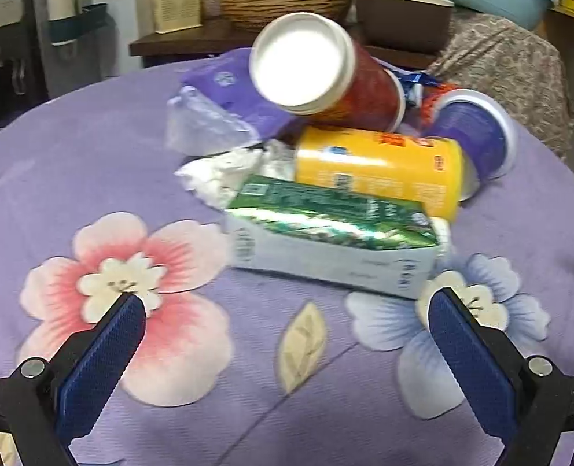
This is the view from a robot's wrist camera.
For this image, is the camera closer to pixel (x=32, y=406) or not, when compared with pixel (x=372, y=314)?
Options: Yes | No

Yes

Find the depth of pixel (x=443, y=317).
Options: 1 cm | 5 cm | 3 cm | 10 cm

10 cm

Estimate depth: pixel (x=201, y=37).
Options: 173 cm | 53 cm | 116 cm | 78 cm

78 cm

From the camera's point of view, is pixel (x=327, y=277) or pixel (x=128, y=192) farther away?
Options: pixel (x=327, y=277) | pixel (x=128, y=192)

pixel (x=128, y=192)

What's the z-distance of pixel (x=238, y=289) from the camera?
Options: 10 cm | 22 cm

22 cm

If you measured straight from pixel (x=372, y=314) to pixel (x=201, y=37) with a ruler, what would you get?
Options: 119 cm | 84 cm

84 cm

